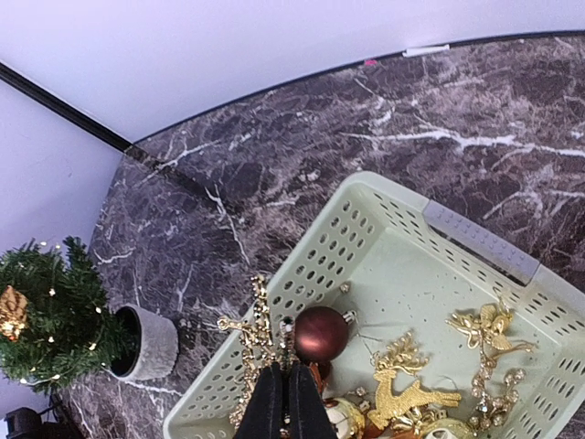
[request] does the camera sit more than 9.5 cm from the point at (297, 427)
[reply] no
